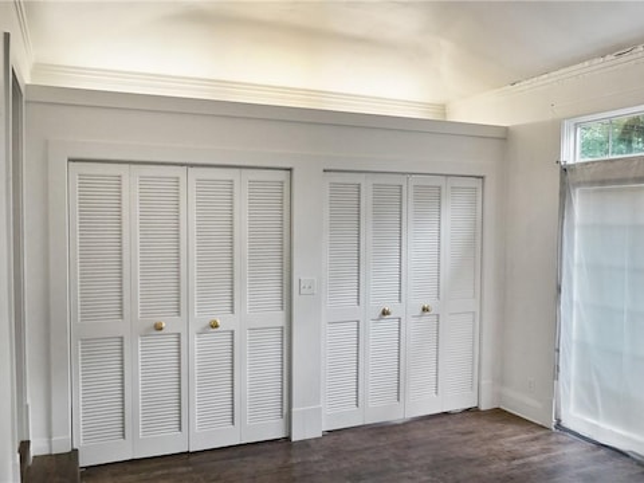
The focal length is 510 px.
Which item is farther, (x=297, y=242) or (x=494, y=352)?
(x=494, y=352)

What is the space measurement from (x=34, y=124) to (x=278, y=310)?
1.93 meters

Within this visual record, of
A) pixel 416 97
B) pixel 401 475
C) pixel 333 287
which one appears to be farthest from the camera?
pixel 416 97

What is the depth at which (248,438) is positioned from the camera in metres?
3.54

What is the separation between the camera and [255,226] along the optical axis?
3510mm

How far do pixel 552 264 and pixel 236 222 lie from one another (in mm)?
2380

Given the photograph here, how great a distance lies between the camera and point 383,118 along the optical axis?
3.83 meters

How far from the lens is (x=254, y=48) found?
3.63 metres

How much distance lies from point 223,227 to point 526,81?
2622mm

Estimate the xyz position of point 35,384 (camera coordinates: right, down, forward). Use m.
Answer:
(-1.73, 0.86, 3.02)

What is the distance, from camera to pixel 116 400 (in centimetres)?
322

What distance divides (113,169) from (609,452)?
377 centimetres

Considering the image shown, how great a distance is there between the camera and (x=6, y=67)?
2062 mm

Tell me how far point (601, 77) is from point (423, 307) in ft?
6.76

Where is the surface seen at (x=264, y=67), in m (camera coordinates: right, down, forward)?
(-0.44, -1.35, 3.93)

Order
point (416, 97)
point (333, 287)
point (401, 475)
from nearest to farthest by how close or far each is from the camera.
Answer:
point (401, 475) < point (333, 287) < point (416, 97)

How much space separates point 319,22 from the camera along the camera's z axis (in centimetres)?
325

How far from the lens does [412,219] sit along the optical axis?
400 centimetres

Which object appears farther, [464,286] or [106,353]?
[464,286]

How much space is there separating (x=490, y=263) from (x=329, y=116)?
6.04 ft

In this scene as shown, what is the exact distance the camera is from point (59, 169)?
301cm

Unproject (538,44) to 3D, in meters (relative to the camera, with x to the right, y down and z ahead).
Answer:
(1.46, -1.32, 3.46)

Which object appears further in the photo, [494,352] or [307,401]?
[494,352]
